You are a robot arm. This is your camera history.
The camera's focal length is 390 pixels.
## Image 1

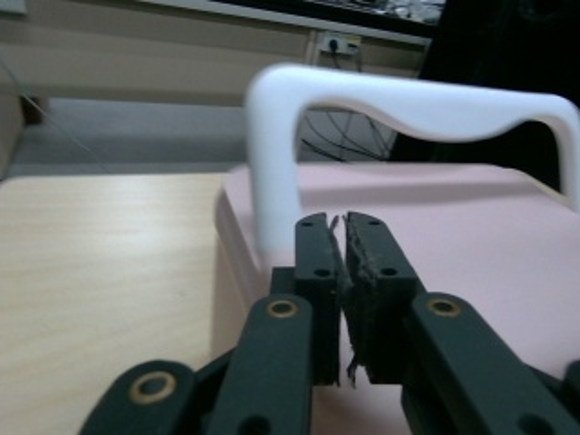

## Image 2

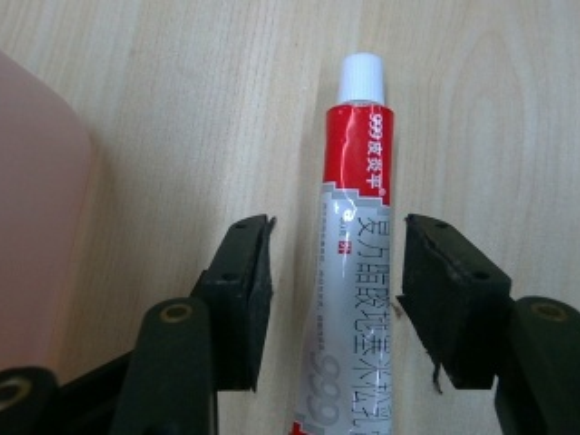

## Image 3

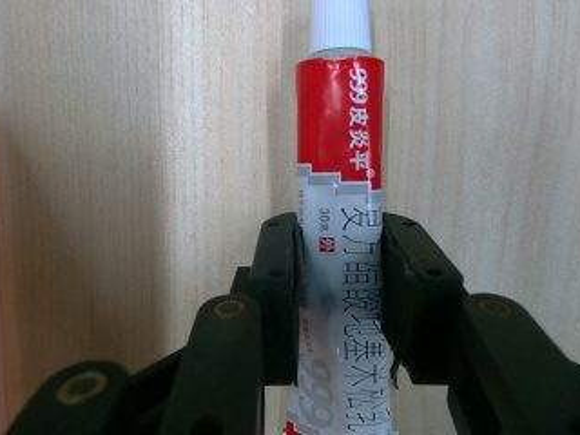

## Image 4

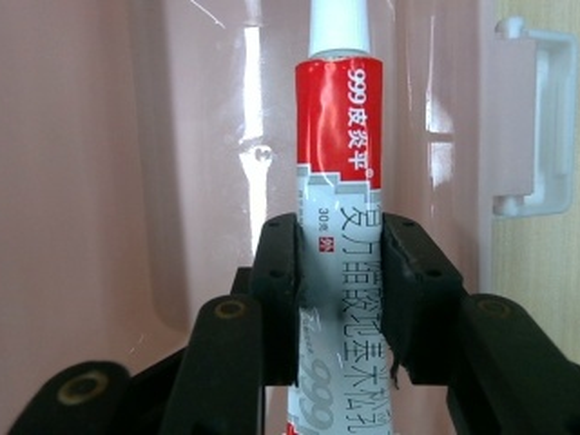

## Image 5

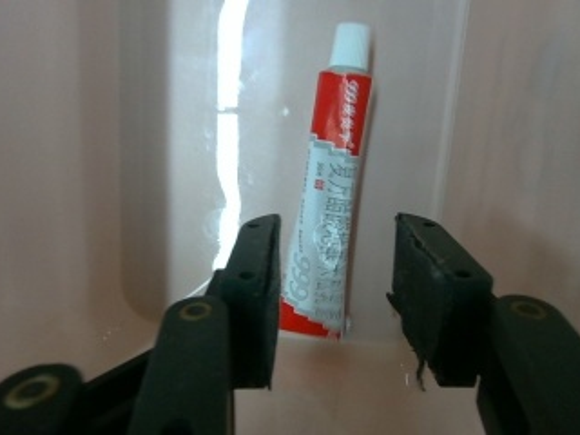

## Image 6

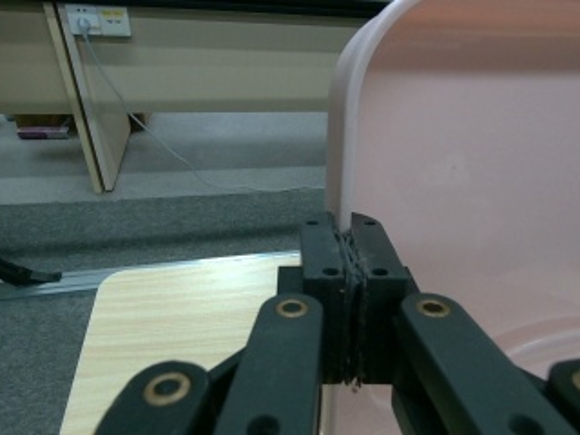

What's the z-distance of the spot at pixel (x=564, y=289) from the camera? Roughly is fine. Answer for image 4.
It's about 0.2 metres away.
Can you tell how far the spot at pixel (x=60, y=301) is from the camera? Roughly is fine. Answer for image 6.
It's roughly 1.1 metres from the lens.
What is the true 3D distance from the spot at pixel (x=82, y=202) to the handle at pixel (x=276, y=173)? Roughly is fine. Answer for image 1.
I get 0.3 metres.
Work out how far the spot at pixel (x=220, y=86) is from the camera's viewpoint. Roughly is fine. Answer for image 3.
Around 0.1 metres.
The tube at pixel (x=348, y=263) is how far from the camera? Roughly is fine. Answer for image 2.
I'd say 0.1 metres.
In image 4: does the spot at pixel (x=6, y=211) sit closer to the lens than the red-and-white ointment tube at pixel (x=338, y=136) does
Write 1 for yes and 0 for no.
0
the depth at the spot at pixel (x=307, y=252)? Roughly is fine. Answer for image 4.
Looks like 0.1 metres.
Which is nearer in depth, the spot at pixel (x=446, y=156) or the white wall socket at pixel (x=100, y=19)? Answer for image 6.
Pretty sure it's the spot at pixel (x=446, y=156).
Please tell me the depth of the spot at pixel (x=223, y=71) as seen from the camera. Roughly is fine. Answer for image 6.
About 1.4 metres.
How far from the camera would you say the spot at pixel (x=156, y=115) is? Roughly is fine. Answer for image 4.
0.2 metres, roughly.
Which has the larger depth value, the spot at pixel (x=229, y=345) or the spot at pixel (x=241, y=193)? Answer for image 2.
The spot at pixel (x=241, y=193), it's more distant.
